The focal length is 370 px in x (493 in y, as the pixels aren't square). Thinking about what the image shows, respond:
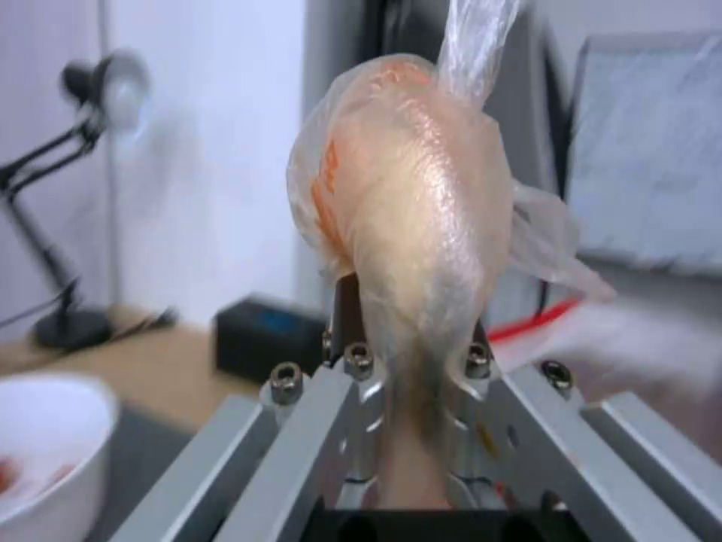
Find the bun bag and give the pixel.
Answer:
(407, 218)

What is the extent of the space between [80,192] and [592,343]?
43.24 inches

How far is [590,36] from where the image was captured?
7.184ft

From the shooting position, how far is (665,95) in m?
2.064

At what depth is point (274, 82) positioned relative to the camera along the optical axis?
0.729 metres

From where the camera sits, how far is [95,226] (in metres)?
0.916

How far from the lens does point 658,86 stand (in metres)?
2.066

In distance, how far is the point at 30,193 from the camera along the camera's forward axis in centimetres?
92.9

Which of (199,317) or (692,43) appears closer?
(199,317)

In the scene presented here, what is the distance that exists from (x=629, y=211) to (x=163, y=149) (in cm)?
250.5

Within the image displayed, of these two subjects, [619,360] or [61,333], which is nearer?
[619,360]

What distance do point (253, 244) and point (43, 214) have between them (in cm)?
58.4

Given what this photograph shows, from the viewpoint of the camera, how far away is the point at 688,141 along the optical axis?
2.068m

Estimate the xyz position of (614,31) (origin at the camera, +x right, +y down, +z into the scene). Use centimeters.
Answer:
(150.8, -107.4, 215.9)

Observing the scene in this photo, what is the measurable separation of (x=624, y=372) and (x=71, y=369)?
845mm

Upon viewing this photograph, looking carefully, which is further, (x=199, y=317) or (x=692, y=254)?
(x=692, y=254)

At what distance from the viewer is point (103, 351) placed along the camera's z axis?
0.746 meters

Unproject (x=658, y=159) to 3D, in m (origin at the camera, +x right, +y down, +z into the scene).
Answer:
(1.741, -0.495, 2.127)
